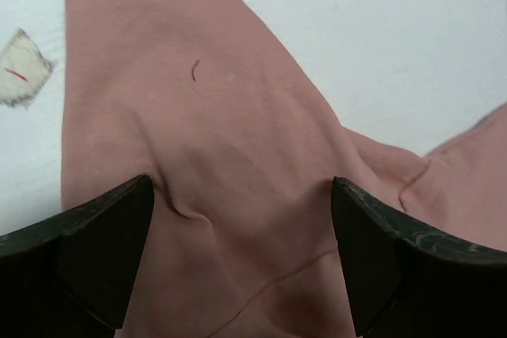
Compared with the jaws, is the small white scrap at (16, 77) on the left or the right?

left

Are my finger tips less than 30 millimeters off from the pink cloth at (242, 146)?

Yes.

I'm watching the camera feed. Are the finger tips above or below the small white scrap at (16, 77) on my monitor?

Below.

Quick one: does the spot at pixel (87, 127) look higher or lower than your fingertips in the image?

Higher.

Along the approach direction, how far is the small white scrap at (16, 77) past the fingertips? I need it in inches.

1.2

